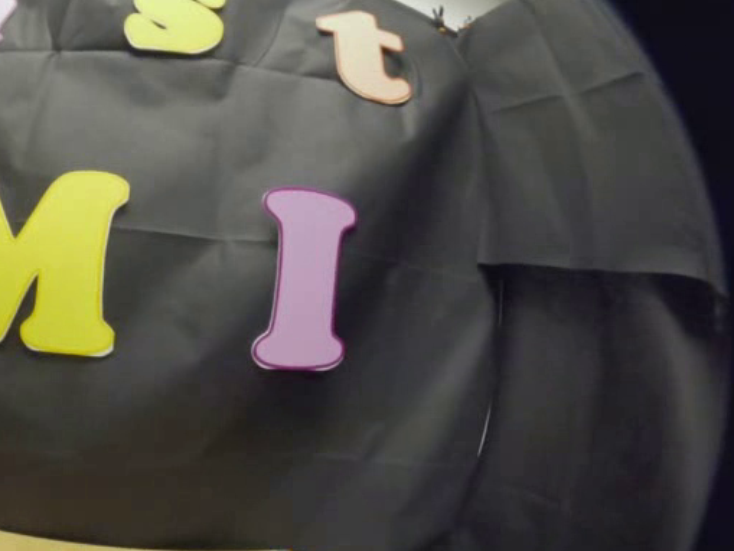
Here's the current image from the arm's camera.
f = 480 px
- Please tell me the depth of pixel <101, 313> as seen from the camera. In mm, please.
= 660
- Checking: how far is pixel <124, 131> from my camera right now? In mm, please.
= 714
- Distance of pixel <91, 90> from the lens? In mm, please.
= 696
